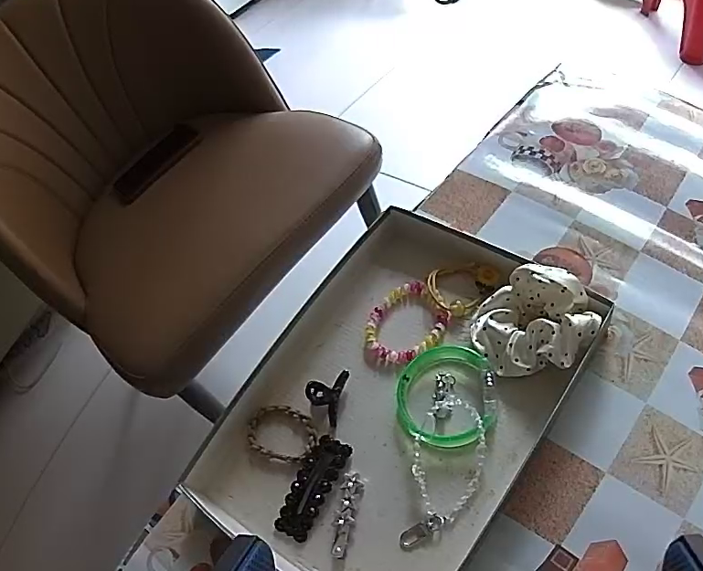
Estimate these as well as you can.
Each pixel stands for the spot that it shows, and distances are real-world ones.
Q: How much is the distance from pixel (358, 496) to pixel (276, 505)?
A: 66mm
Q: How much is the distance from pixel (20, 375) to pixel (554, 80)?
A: 1462mm
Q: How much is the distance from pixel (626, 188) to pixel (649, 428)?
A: 243mm
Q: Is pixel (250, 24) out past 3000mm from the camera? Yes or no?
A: no
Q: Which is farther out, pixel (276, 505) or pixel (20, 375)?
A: pixel (20, 375)
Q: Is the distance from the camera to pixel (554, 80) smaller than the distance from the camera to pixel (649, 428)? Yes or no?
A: no
